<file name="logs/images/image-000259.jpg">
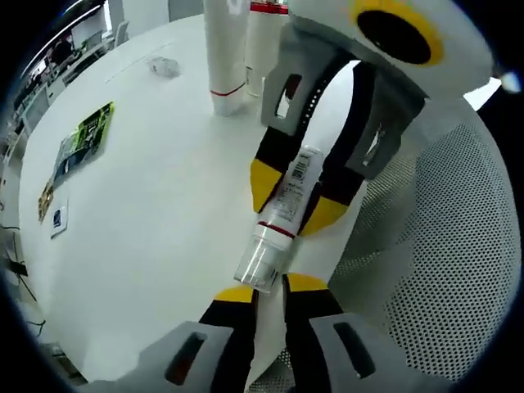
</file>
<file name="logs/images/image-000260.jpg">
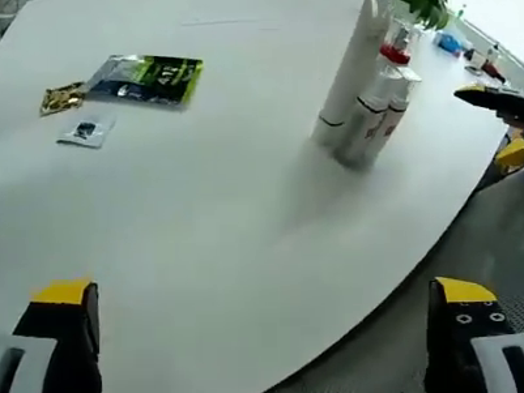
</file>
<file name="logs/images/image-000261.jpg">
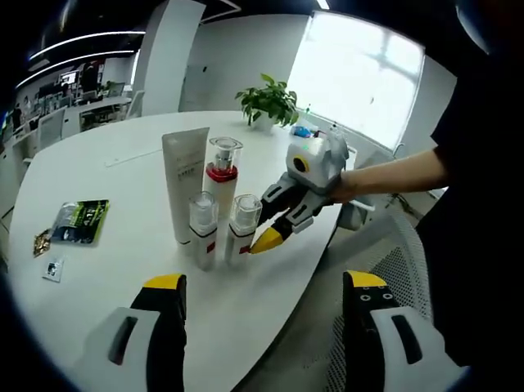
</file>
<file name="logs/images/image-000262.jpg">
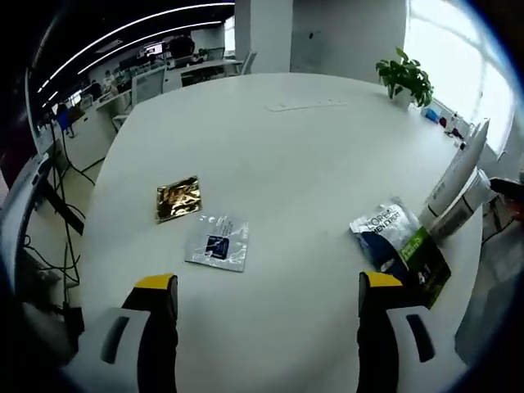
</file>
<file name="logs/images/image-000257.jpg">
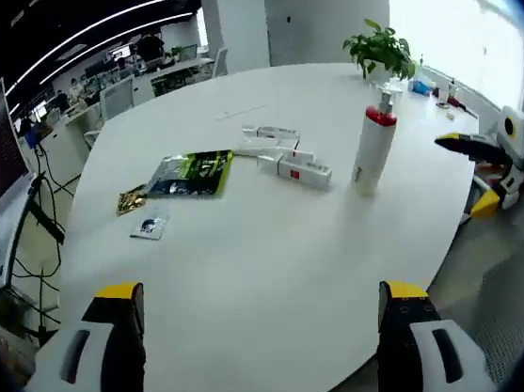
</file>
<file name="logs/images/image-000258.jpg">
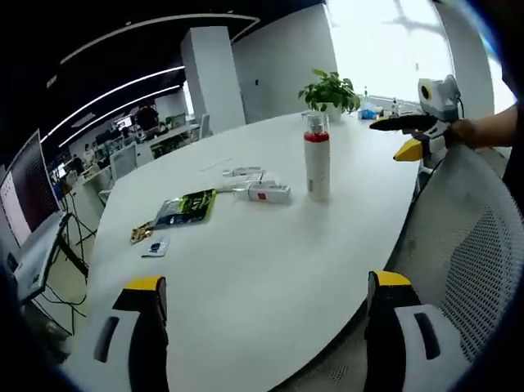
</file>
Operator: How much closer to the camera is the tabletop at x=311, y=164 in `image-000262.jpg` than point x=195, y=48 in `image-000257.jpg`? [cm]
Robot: 248.6 centimeters
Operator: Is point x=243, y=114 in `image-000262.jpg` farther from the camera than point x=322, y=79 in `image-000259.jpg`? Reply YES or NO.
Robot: YES
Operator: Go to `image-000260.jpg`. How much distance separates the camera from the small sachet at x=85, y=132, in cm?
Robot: ~26.5 centimeters
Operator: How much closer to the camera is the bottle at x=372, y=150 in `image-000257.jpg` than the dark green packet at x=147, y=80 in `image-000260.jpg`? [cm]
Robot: 9.8 centimeters
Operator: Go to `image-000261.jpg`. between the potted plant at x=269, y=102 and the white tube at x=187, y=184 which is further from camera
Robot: The potted plant
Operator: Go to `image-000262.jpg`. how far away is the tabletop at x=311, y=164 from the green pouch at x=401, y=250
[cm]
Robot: ~17.8 centimeters
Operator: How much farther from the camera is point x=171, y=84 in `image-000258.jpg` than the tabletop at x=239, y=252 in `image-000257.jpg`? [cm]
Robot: 393.3 centimeters
